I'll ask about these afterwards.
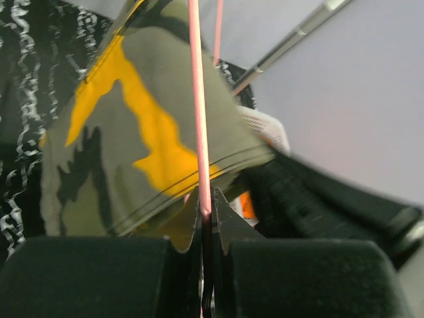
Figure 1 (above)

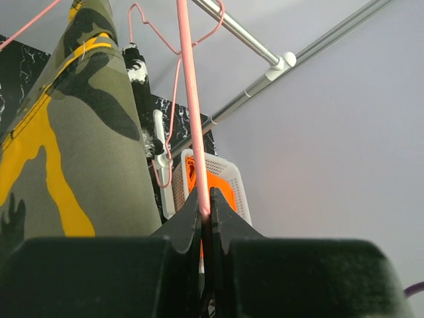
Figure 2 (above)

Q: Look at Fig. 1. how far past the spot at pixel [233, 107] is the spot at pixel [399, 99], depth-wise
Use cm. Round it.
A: The spot at pixel [399, 99] sits 48 cm further back.
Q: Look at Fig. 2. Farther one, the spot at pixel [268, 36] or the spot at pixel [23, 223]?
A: The spot at pixel [268, 36] is the more distant one.
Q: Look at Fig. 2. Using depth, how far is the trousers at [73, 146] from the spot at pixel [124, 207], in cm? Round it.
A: Looks like 6 cm.
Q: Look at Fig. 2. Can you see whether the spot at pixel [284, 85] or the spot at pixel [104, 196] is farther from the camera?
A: The spot at pixel [284, 85].
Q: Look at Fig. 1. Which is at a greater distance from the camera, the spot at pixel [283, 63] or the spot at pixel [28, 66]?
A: The spot at pixel [283, 63] lies farther out.
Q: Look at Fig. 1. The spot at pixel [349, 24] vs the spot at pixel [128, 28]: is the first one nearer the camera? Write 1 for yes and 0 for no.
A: 0
